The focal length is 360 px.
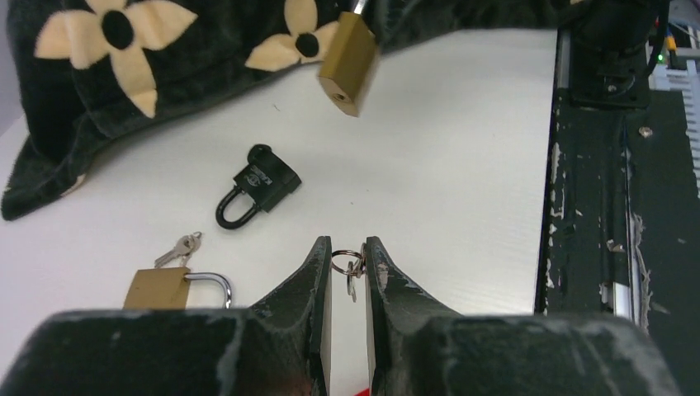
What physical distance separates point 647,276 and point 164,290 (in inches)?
15.80

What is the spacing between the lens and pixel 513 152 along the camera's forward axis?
13.90 inches

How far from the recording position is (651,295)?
10.50 inches

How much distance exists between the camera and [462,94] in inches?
15.83

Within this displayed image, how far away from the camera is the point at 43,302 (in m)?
0.35

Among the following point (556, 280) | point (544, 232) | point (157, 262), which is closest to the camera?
point (556, 280)

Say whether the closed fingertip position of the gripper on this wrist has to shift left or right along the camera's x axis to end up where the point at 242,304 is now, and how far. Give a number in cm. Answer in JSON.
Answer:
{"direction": "left", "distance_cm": 9.9}

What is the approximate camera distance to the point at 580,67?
382 mm

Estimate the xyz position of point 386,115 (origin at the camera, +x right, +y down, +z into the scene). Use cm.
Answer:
(3.5, -9.5, 40.3)

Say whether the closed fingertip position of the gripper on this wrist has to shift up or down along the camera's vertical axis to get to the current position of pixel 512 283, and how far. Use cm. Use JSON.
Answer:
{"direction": "down", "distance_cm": 5.1}

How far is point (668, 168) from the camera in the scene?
1.035ft

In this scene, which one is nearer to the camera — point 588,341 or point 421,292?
point 588,341

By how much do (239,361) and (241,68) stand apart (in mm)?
439

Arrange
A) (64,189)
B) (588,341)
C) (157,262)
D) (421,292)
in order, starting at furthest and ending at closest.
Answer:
(64,189) → (157,262) → (421,292) → (588,341)

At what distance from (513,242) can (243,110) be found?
1.121 ft

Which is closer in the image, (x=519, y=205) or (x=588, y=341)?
(x=588, y=341)

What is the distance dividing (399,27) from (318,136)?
16.6cm

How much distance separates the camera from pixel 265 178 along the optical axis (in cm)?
35.2

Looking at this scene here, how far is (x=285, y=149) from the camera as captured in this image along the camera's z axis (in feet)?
1.31

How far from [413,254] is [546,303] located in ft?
0.36

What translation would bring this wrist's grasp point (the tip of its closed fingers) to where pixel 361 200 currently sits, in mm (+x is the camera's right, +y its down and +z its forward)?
(7, -18, 204)

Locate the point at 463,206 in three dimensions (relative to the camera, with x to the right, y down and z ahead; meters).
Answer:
(0.101, 0.007, 0.332)

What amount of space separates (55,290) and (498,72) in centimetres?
52.7

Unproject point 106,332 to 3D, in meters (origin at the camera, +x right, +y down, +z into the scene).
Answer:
(-0.024, 0.013, 0.034)

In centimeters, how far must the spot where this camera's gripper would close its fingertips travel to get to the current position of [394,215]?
19.3

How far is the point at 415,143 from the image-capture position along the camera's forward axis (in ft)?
1.24

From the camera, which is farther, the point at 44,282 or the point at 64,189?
the point at 64,189
